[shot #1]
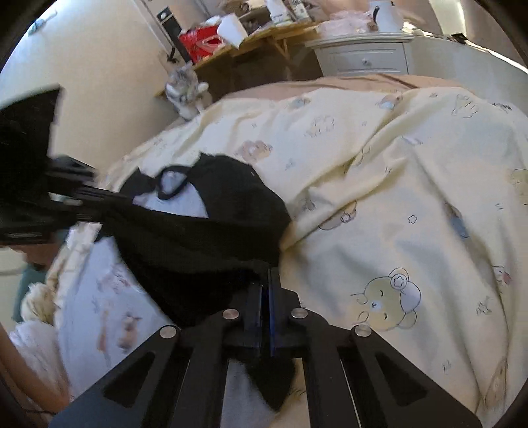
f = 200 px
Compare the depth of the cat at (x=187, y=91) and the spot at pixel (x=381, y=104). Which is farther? the cat at (x=187, y=91)
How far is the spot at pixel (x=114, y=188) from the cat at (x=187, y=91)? 45.9 centimetres
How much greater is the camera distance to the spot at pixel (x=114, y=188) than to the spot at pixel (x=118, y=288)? 32.6 centimetres
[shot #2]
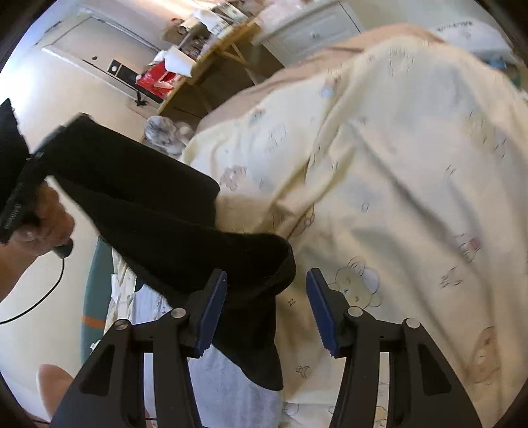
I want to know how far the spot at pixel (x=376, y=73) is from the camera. 16.3 centimetres
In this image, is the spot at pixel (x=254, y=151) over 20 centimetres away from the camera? yes
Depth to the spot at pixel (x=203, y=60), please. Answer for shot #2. 57.0 centimetres
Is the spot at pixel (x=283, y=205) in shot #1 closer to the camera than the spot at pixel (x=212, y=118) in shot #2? yes
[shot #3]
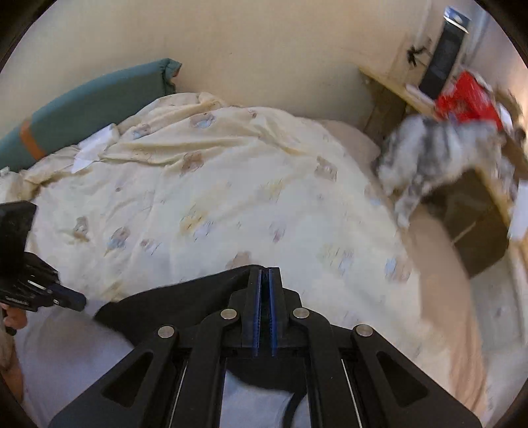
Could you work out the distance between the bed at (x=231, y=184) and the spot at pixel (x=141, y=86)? 35.2 centimetres
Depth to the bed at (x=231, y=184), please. 38.0 centimetres
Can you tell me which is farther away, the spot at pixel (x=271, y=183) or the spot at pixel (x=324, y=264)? the spot at pixel (x=271, y=183)
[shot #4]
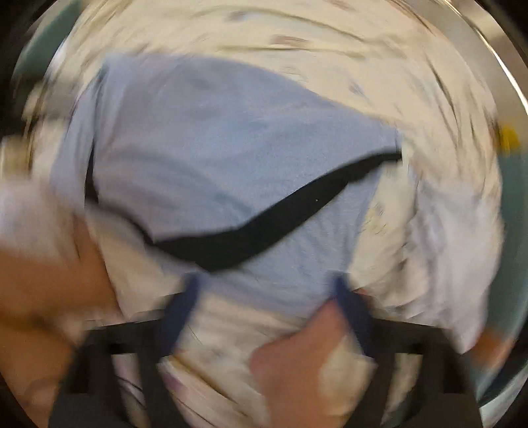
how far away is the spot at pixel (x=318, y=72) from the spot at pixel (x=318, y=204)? 23.8 centimetres
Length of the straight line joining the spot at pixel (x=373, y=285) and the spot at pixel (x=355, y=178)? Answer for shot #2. 10.2 centimetres
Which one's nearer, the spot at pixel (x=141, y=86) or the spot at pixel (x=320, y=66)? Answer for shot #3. the spot at pixel (x=141, y=86)
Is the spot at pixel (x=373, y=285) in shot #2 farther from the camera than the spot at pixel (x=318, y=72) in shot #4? no
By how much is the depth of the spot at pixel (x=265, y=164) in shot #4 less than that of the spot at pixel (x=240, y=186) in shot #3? 11.3 centimetres
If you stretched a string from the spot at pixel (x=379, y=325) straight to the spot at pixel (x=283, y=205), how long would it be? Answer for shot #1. 15.0 centimetres
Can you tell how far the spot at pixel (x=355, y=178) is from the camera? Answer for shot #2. 18.1 centimetres
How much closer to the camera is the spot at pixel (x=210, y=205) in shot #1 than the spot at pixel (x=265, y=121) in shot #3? 22.0 centimetres
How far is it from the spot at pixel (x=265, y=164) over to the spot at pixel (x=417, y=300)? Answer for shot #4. 32.8 centimetres
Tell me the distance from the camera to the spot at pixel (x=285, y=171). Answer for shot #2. 25.3 centimetres
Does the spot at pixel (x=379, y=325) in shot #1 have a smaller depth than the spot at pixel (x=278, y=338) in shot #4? yes
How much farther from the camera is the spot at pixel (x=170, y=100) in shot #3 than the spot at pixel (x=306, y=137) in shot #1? 12.4 centimetres
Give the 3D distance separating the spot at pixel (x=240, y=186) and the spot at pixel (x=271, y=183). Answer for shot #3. 6.1 centimetres
